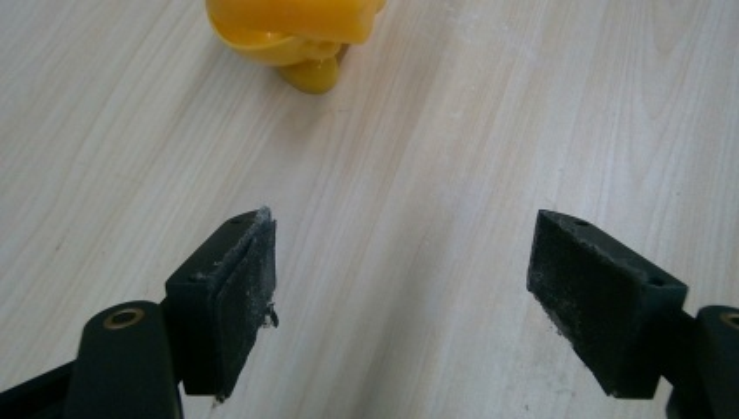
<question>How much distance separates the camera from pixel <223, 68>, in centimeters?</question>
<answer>23.0 cm or so.</answer>
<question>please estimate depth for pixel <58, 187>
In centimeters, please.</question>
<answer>Depth: 21.3 cm.</answer>
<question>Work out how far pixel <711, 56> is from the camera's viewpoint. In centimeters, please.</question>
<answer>Approximately 21.2 cm.</answer>
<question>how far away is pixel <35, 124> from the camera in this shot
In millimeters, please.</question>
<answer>The depth is 226 mm.</answer>
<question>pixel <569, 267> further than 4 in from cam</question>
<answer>nope</answer>
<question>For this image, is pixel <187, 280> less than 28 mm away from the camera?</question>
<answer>nope</answer>
